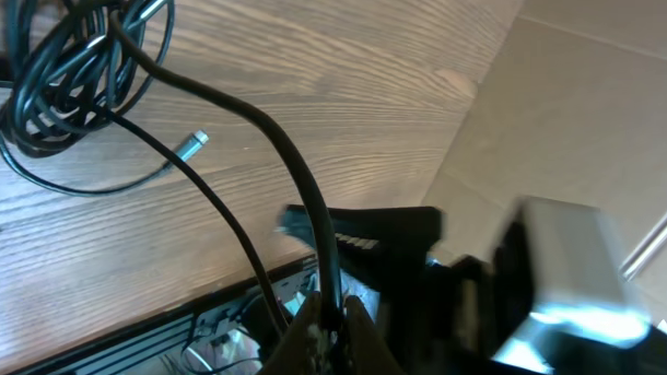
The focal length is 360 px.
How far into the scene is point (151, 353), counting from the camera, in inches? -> 17.5 inches from the camera.
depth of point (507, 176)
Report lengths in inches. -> I'd estimate 31.7 inches.
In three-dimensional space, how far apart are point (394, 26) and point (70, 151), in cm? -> I get 39.3 centimetres.
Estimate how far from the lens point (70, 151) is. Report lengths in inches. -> The camera is 10.7 inches from point (70, 151).
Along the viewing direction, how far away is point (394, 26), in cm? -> I'd estimate 47.0 centimetres.
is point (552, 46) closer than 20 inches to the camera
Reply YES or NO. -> NO.
